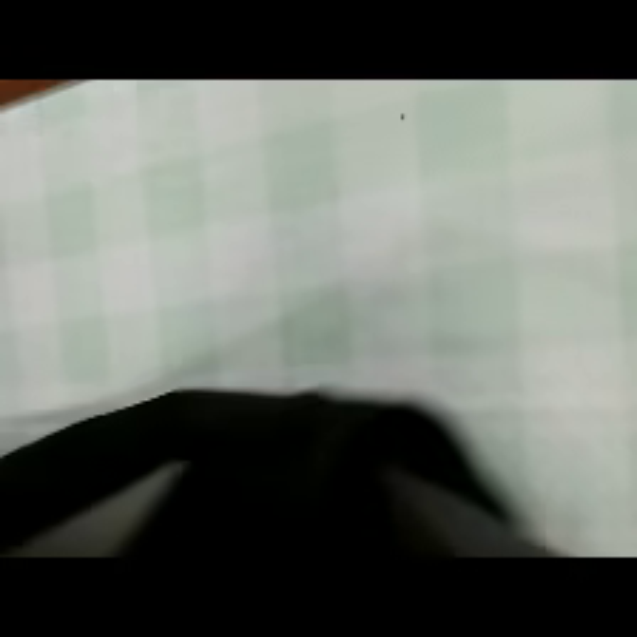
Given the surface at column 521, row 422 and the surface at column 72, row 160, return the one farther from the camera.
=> the surface at column 72, row 160
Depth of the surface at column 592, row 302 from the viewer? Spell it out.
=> eleven inches
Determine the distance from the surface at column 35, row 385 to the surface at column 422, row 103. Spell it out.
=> twelve inches
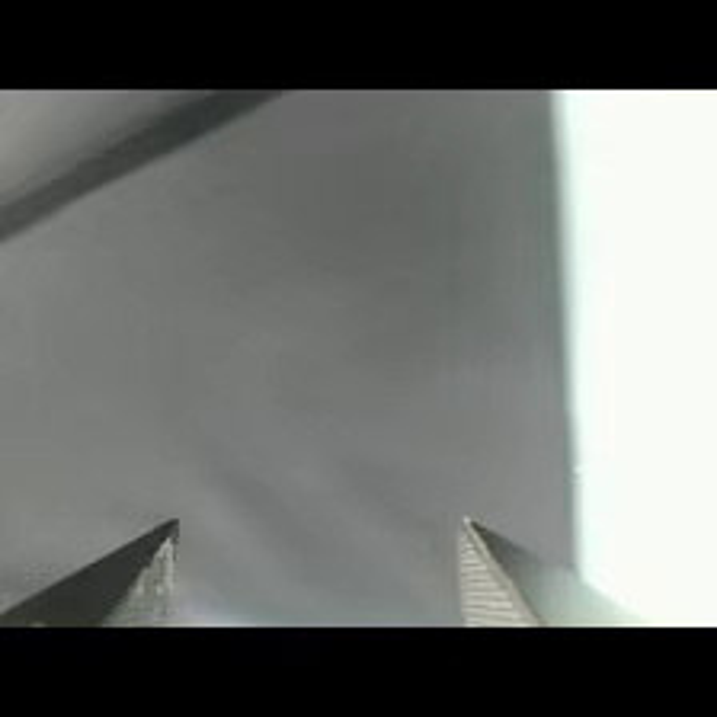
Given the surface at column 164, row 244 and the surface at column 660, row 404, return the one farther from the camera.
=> the surface at column 164, row 244
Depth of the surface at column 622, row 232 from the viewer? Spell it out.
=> eight inches
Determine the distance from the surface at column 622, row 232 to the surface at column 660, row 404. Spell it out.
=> two inches
